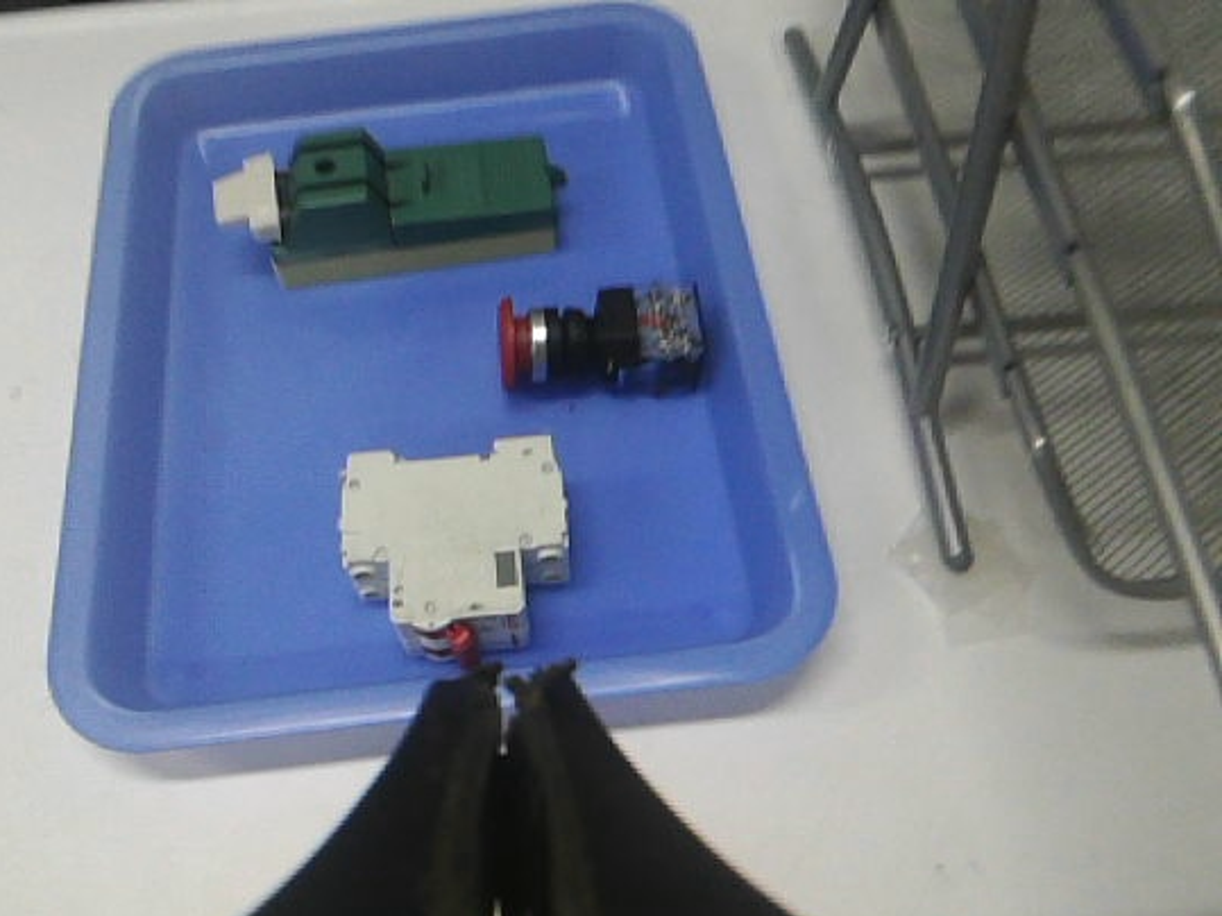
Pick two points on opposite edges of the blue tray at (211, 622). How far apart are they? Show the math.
Physical size ≈ 25.9 cm
Edge pixels: (75, 412), (769, 332)
Apparent size = sqrt((769 - 75)^2 + (412 - 332)^2) = 699 px
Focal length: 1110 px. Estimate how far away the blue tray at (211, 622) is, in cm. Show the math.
Depth = focal length * physical size / apparent size = 1110 * 25.9 / 699 = 41.1 cm
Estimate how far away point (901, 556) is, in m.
0.396
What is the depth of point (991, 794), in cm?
35.4
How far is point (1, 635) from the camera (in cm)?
40.9
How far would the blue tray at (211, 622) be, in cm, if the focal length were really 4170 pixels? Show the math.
Depth = focal length * physical size / apparent size = 4170 * 25.9 / 699 = 154.5 cm
